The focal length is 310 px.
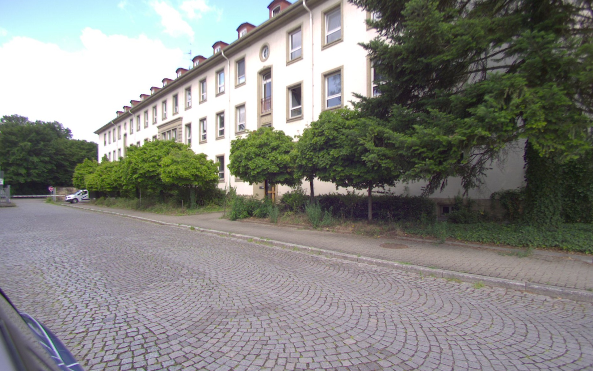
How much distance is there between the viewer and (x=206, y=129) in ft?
96.2

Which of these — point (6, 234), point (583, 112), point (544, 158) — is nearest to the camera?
point (583, 112)

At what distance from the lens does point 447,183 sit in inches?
402

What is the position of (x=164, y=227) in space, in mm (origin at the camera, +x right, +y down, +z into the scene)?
(-5635, 1848, 13613)

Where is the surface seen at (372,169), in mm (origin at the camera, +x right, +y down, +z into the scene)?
(2459, -454, 9461)

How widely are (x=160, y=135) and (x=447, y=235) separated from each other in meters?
32.8

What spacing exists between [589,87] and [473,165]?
389cm

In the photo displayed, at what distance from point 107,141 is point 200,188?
39.3 meters

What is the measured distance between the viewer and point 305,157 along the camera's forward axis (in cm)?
1079

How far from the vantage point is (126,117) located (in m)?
43.3

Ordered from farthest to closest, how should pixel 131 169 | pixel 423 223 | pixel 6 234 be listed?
pixel 131 169, pixel 6 234, pixel 423 223

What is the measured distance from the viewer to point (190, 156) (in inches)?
789

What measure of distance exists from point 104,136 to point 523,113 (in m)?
61.2

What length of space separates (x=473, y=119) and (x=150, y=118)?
3804cm

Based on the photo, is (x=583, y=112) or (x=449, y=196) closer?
(x=583, y=112)

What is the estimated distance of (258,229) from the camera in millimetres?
11662

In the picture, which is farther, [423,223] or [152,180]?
[152,180]

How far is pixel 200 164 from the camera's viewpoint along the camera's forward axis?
1995cm

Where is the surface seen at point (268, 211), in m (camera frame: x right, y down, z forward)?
(-1.14, 1.29, 14.79)

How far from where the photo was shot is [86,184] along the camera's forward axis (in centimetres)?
3481

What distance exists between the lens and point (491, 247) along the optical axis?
7.23m

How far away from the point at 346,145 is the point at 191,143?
22.5m

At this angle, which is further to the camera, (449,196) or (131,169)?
(131,169)
